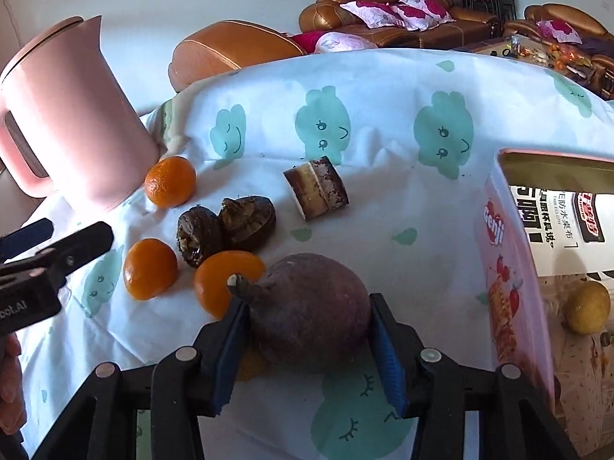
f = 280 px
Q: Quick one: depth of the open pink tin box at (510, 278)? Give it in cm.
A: 9.1 cm
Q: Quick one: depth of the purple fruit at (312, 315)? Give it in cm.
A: 9.3 cm
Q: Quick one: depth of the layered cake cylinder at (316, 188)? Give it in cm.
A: 16.0 cm
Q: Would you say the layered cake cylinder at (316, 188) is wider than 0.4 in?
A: yes
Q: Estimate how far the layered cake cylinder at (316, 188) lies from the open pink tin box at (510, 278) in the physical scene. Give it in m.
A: 0.111 m
